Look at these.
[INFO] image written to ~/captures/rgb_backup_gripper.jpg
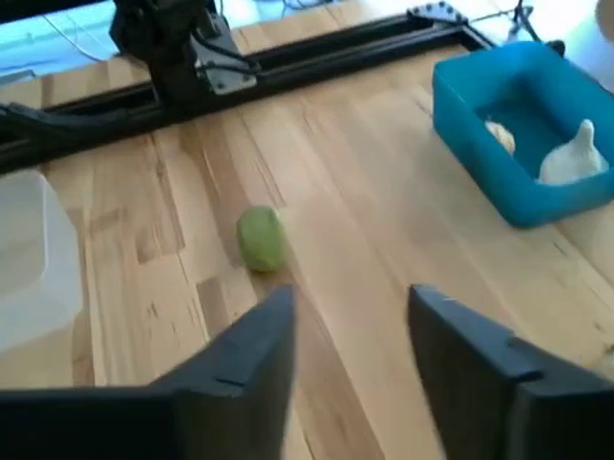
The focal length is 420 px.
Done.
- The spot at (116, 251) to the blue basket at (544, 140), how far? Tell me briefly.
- Close to 43.5 centimetres.
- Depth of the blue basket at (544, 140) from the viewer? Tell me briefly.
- Its depth is about 42.0 centimetres.
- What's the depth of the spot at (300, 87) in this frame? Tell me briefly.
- Approximately 51.0 centimetres.
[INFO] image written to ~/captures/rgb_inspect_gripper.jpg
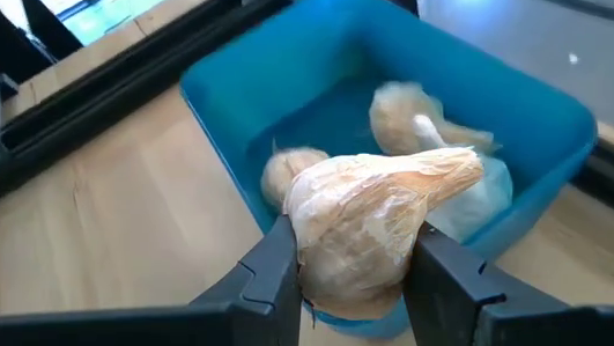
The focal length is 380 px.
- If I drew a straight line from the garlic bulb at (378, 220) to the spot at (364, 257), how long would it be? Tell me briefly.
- It comes to 0.9 centimetres.
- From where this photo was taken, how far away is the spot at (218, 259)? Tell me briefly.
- About 22.6 centimetres from the camera.
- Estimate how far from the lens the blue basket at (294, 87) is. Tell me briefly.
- Its depth is about 26.7 centimetres.
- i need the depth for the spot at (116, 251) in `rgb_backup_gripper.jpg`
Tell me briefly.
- I'd say 38.3 centimetres.
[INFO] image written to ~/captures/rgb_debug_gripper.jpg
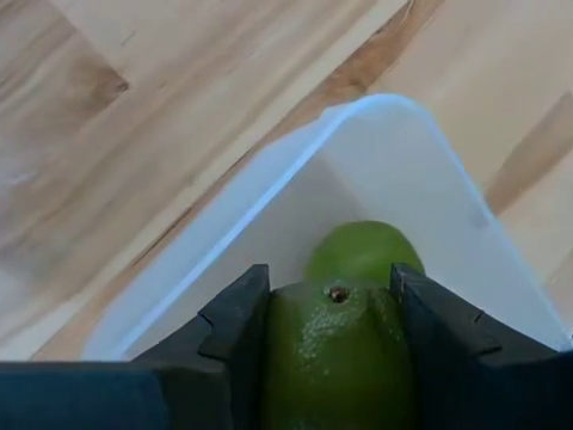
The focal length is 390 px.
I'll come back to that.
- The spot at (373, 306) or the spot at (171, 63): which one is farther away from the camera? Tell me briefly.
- That would be the spot at (171, 63).
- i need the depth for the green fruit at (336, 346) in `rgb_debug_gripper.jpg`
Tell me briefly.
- About 8.0 centimetres.
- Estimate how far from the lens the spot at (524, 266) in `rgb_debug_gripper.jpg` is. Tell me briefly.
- About 21.9 centimetres from the camera.
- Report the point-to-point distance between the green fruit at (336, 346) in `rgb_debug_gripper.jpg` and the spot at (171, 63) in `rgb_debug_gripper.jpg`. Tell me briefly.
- approx 11.3 centimetres
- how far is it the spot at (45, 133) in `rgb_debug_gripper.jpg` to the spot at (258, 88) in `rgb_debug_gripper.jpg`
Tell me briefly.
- Roughly 7.5 centimetres in a straight line.
